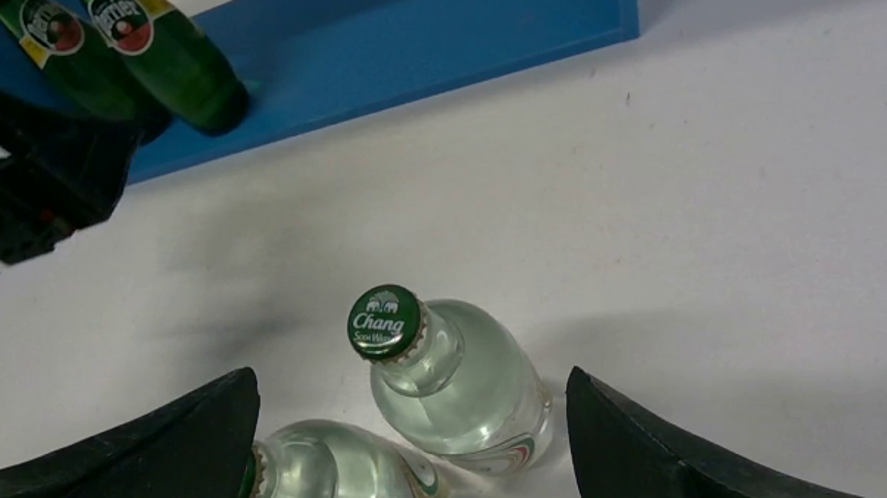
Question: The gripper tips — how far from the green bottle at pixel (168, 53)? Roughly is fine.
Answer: 16 inches.

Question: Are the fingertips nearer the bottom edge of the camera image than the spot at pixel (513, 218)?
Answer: Yes.

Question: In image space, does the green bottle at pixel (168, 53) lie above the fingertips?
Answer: Yes.

